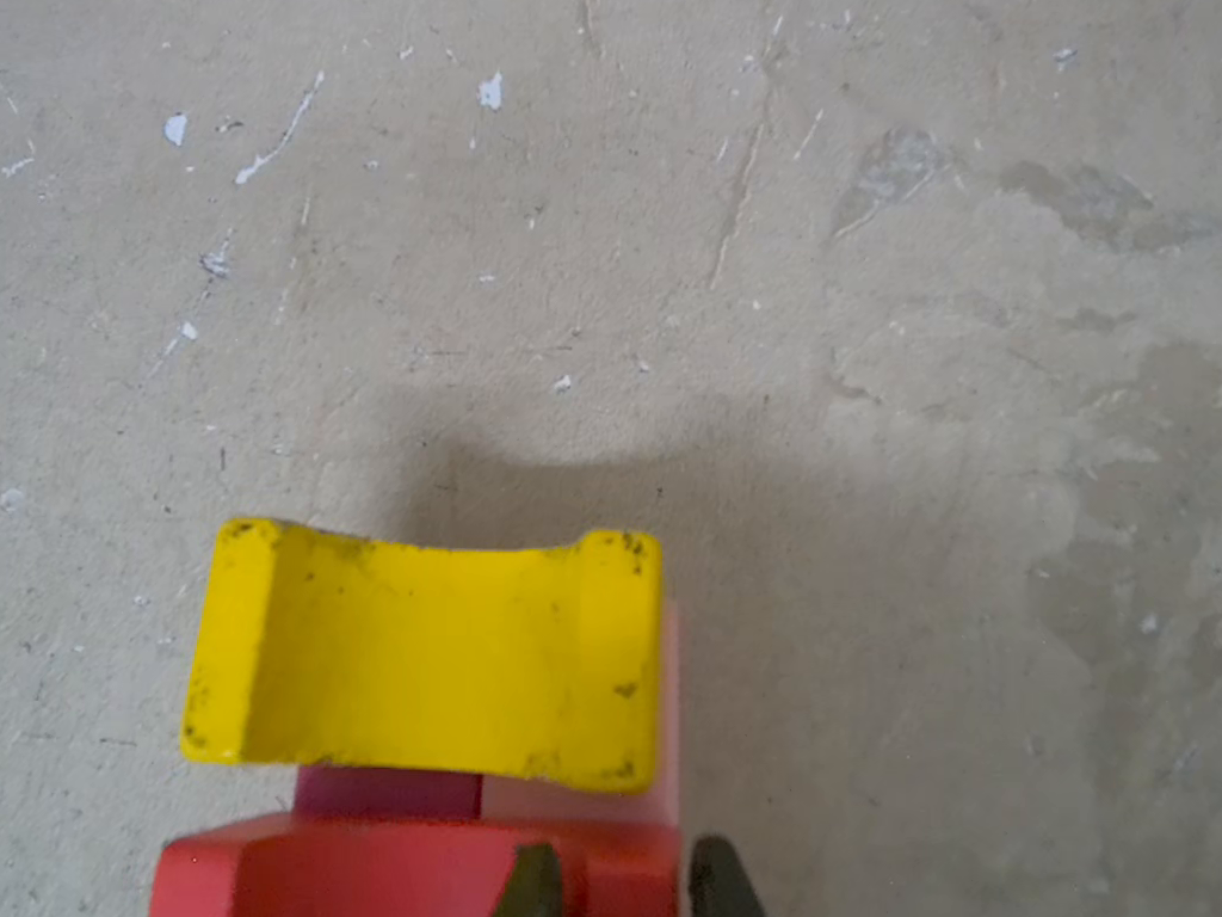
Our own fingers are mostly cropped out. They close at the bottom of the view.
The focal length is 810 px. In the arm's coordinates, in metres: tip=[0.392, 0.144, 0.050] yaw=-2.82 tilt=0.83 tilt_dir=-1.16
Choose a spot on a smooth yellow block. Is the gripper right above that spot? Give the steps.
Smooth yellow block: pixel (376, 656)
Going straight down, the gripper lands at: (608, 891)
Gap right in the picture ≈ -0.030 m
Gap up in the picture ≈ 0.026 m
Picture right, in the arm's axes = (cos(yaw), sin(yaw)) = (cos(-2.82), sin(-2.82)) = (-0.949, -0.316)
Picture up, in the arm's axes = (-sin(yaw), cos(yaw)) = (0.316, -0.949)
Move = gap right × picture right + gap up × picture up = -0.030 × (-0.949, -0.316) + 0.026 × (0.316, -0.949) = (0.037, -0.015) m
New position = tip + move = (0.392, 0.144) + (0.037, -0.015) = (0.429, 0.129) m
Distance to move = √(0.037² + (-0.015)²) = 0.040 m
Lined up (within 0.02 m)? 0.040 ≥ 0.02, so no
